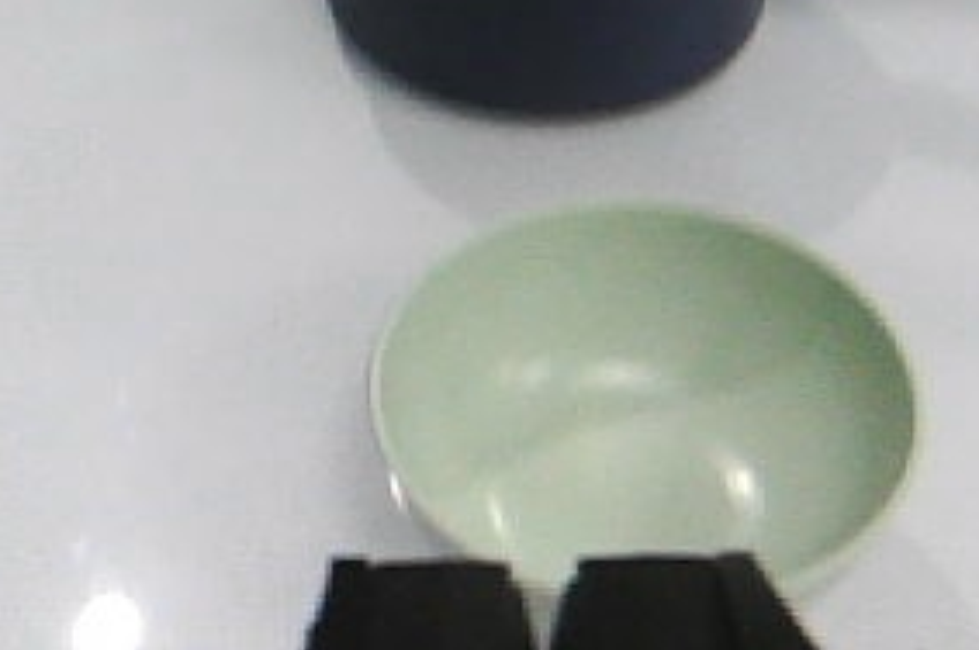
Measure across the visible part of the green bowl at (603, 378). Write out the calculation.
True size ≈ 13.3 cm
Edge pixels: (371, 399), (911, 399)
Apparent size = 911 − 371 = 540 px
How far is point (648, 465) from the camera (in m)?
0.46
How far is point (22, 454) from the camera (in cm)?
46.5
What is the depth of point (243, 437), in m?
0.47
